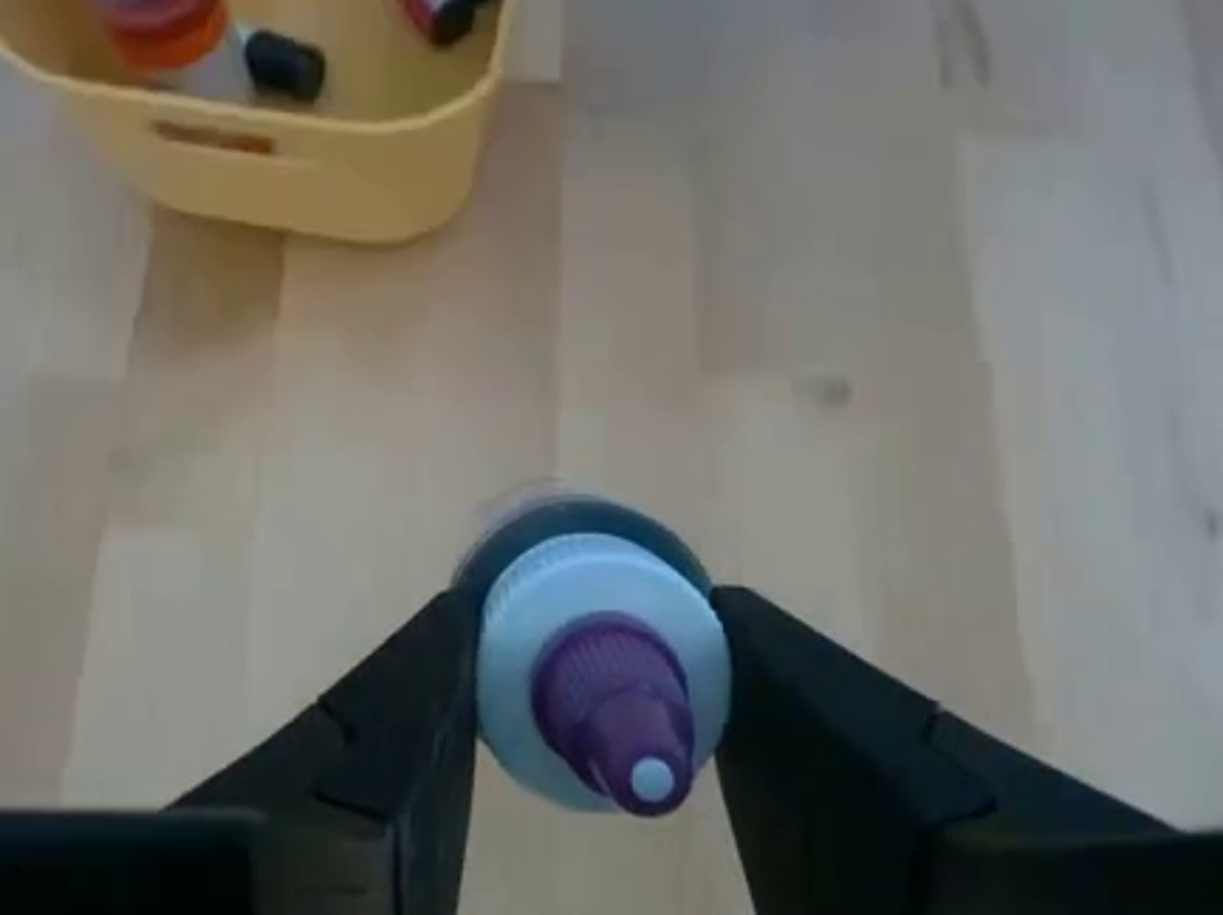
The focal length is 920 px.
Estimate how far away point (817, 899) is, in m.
0.071
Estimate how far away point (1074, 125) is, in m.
0.325
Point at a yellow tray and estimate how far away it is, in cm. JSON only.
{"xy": [312, 165], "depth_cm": 25.6}
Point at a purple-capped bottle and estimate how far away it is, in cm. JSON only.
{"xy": [600, 673], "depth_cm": 8.5}
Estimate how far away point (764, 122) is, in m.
0.323
